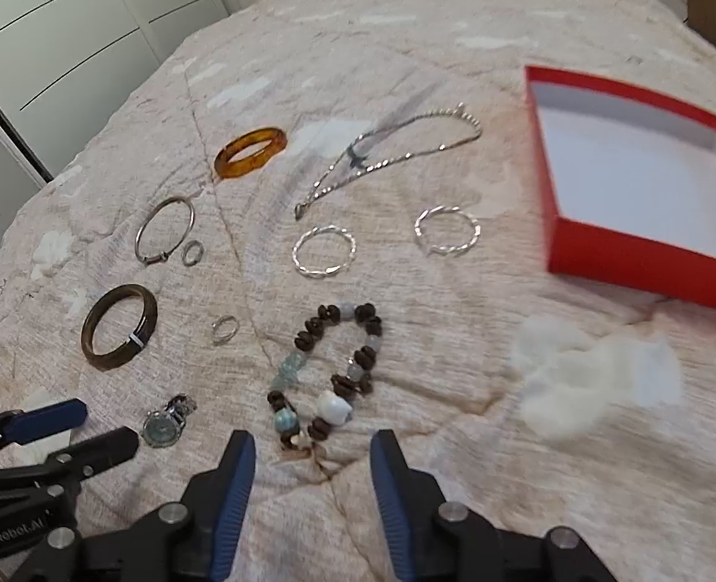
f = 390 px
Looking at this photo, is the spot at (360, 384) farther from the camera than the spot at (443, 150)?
Nope
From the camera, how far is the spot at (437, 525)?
7.1 centimeters
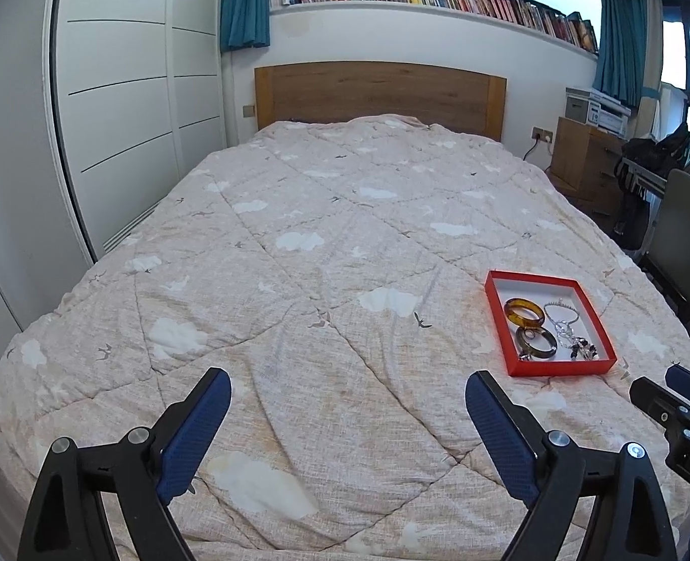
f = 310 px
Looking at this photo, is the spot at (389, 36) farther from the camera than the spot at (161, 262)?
Yep
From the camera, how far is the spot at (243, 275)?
55.4 centimeters
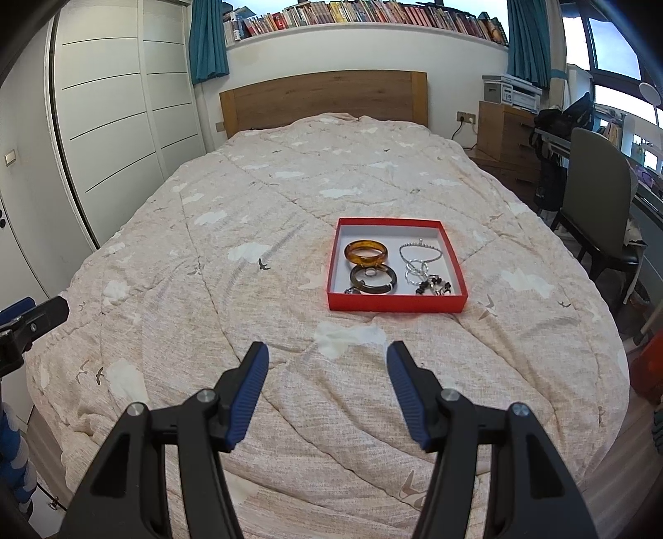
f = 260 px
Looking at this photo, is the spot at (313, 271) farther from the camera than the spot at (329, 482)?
Yep
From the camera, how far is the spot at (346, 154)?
101.9 centimeters
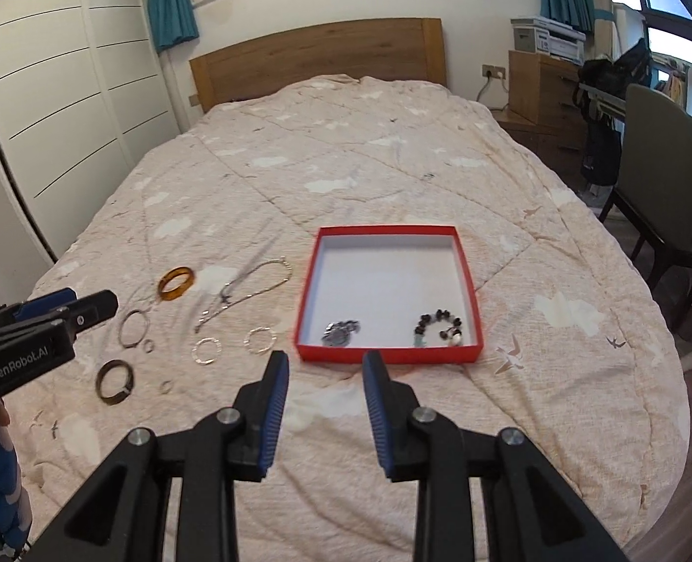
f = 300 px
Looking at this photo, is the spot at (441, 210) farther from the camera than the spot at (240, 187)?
Nope
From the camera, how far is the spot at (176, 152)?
104.7 centimeters
